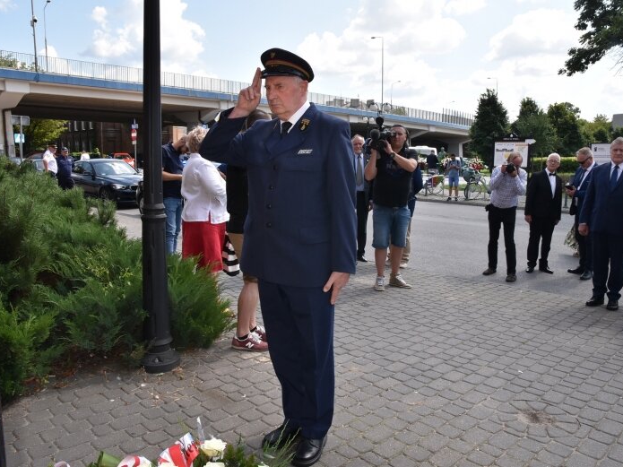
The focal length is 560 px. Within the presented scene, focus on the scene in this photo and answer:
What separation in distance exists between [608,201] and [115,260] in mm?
5611

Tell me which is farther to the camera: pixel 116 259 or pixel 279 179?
pixel 116 259

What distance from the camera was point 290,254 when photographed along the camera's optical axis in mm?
3010

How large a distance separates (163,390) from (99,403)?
1.42 feet

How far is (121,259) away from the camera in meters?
5.09

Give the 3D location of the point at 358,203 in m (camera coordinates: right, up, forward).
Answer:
(0.79, 0.50, 9.48)

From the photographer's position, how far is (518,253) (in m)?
10.8

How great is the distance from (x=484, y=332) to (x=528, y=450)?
233 centimetres

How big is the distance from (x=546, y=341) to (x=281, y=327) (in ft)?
10.7

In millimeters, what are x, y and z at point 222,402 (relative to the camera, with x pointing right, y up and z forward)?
(-609, -1157, 3827)

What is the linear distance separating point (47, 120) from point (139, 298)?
68.8 m

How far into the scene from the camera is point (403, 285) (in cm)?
753

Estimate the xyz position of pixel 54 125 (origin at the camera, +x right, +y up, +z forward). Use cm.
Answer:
(-3046, 1285, 6605)

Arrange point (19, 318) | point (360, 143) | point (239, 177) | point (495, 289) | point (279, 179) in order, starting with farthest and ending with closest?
point (360, 143) > point (495, 289) > point (239, 177) > point (19, 318) > point (279, 179)

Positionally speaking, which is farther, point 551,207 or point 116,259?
point 551,207

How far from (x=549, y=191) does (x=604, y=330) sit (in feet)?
11.0

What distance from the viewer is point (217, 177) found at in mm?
5439

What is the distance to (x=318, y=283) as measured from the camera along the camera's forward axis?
3014 millimetres

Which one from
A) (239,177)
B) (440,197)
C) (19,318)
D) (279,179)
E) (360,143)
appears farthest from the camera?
(440,197)

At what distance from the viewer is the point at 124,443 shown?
324 cm

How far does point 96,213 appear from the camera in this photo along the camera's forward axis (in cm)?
702

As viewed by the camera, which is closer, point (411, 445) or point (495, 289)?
point (411, 445)

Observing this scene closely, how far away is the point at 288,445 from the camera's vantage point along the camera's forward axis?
299 centimetres
